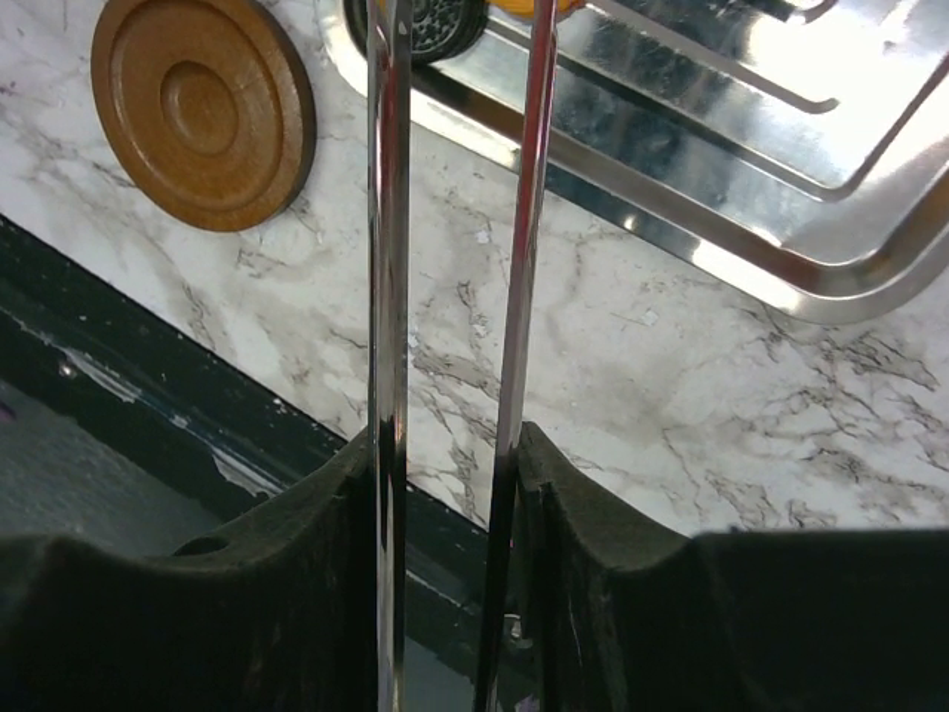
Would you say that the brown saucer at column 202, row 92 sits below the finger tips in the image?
no
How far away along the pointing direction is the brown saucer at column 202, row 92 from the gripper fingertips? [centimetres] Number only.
18.0
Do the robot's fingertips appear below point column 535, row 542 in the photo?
no
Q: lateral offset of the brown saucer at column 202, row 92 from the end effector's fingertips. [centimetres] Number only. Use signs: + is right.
-11.5
